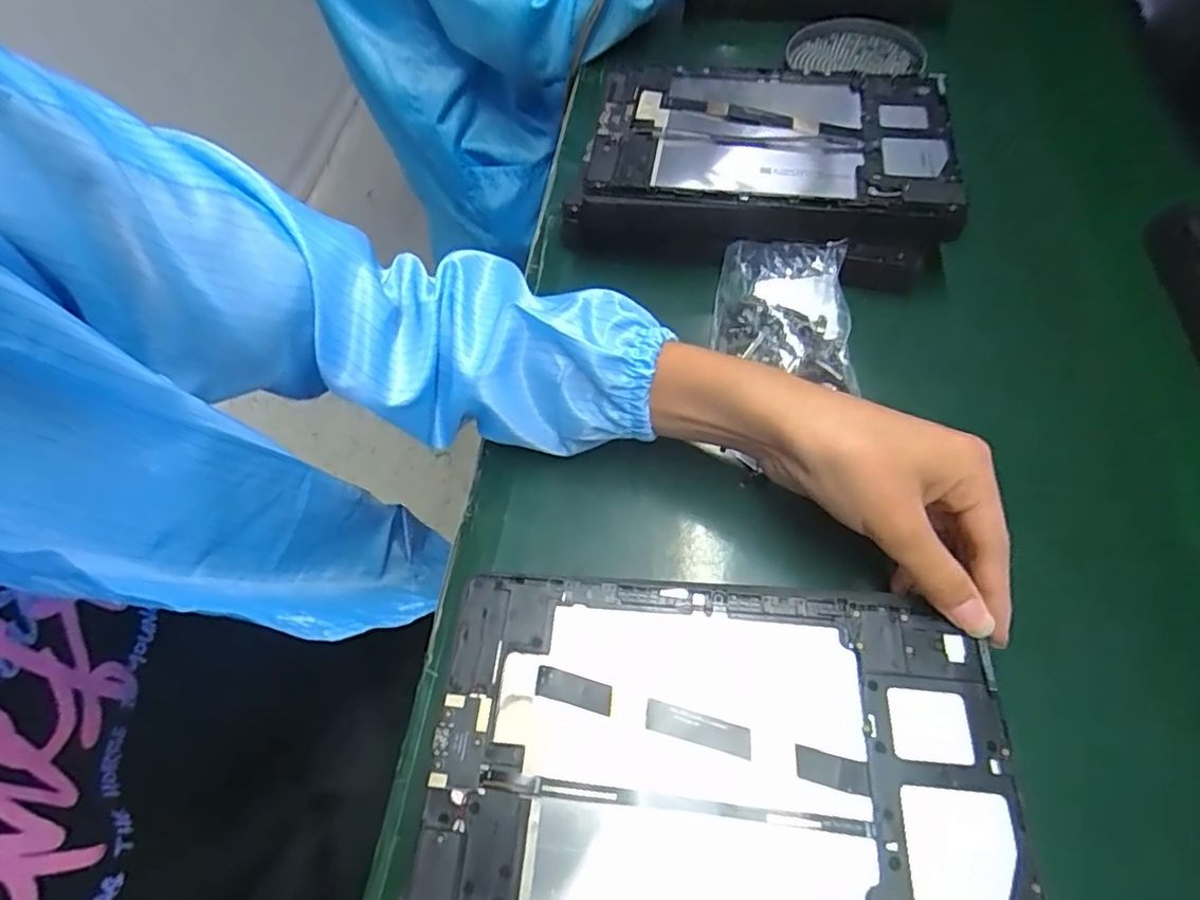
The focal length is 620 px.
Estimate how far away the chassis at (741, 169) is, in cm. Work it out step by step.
Edges: (564, 205), (966, 205)
True size: about 28.8 cm
Size in the image = 966 - 564 = 402 px
Distance from the camera = focal length * true size / size in the image = 620 * 28.8 / 402 = 44.4 cm
